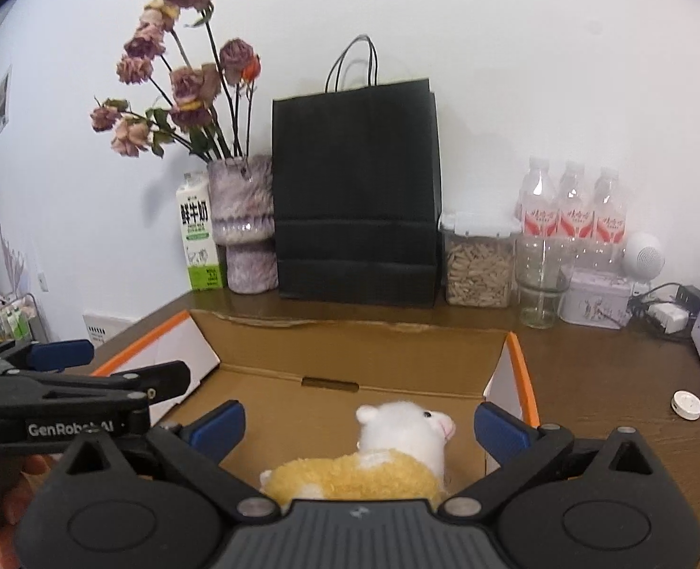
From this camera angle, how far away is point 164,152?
714 mm

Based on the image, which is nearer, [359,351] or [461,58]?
[359,351]

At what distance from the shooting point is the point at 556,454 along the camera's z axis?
66 mm

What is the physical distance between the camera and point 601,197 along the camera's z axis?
443 millimetres

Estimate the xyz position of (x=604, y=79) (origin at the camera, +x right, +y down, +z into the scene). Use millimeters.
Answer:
(410, -356, 395)

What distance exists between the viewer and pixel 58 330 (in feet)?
3.988

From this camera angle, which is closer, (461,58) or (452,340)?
(452,340)

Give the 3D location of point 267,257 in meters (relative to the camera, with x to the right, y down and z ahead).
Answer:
(-0.144, -0.048, 0.608)

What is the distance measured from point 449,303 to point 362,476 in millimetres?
385

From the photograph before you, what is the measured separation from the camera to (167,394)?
151 mm

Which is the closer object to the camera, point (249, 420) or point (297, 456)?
point (297, 456)

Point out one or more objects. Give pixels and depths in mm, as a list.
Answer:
- plush alpaca [384, 457]: 174 mm
- open cardboard box [360, 353]: 315 mm

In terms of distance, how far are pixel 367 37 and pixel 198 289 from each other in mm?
559

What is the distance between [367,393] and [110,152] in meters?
0.956

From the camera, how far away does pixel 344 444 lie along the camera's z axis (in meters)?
0.258

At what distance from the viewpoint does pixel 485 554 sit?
0.038 meters

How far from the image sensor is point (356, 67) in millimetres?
533

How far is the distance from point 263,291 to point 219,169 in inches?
9.08
